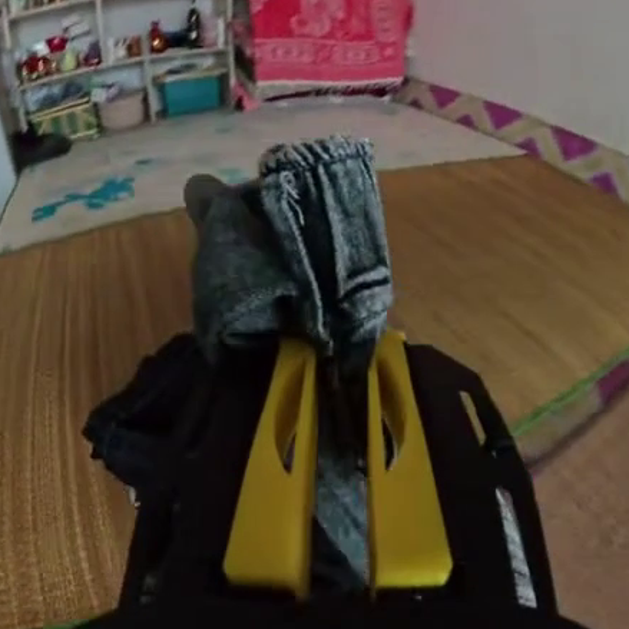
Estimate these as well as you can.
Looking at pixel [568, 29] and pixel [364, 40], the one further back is pixel [364, 40].
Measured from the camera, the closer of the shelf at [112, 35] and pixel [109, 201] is pixel [109, 201].
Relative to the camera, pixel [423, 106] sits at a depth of two hundred seventy centimetres.
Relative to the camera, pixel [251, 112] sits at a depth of two hundred fifty-six centimetres.
